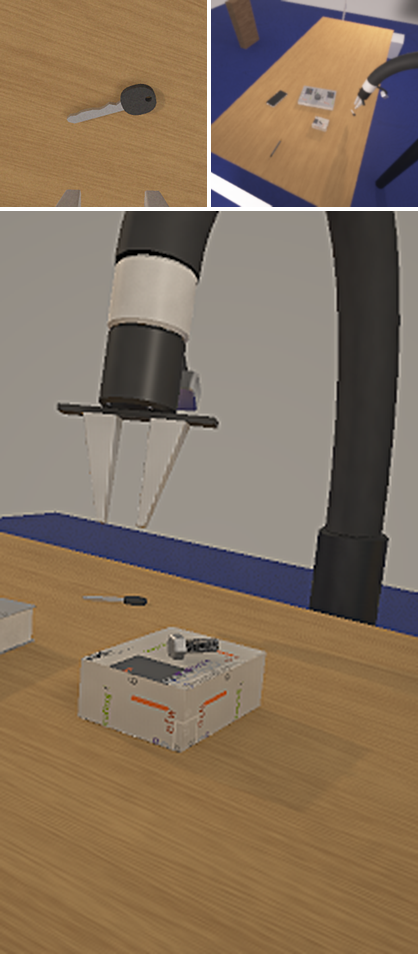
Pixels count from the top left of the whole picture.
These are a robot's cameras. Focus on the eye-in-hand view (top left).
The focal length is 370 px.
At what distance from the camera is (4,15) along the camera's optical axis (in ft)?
0.589

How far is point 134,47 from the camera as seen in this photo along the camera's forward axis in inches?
7.46

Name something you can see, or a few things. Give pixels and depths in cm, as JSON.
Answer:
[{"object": "key", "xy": [127, 103], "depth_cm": 20.9}]

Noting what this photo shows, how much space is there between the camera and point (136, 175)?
0.832 ft

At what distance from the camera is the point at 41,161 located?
0.806 feet

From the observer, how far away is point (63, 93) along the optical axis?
8.22 inches

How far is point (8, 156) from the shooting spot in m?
0.242

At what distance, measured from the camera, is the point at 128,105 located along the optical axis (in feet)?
0.689

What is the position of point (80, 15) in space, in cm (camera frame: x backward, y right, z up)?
(-17.9, -1.1, 4.2)

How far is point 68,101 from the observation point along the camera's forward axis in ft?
0.697
